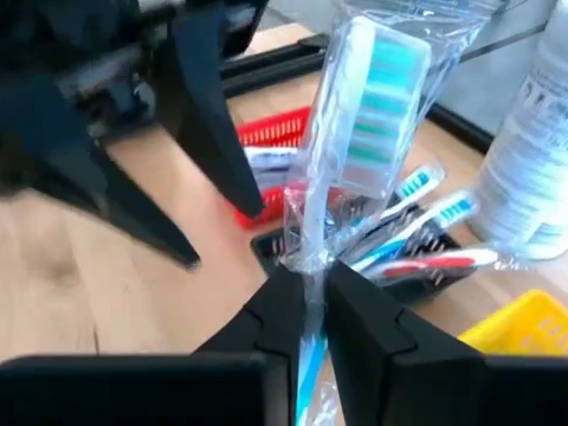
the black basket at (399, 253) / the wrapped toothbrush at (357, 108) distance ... 25.0 cm
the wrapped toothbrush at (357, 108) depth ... 9.7 cm
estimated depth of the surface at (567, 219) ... 33.2 cm
